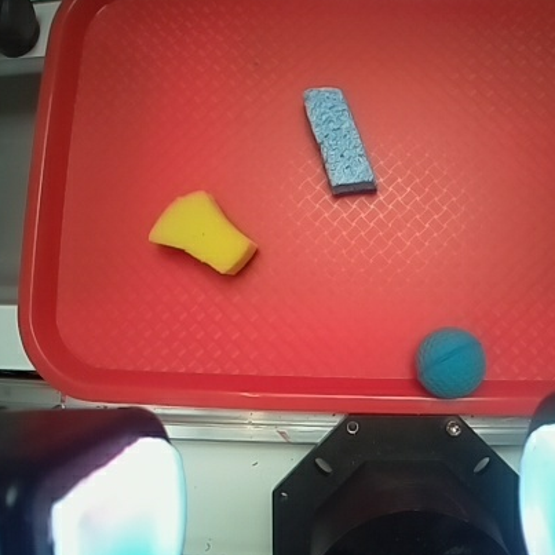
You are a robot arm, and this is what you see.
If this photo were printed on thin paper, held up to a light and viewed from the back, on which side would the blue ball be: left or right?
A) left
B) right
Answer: A)
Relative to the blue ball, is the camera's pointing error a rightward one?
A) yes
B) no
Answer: B)
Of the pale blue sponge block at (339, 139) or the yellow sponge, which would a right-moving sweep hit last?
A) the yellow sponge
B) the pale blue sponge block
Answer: B)
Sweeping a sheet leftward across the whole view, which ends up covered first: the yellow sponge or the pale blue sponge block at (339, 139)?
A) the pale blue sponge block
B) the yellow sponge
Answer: A)
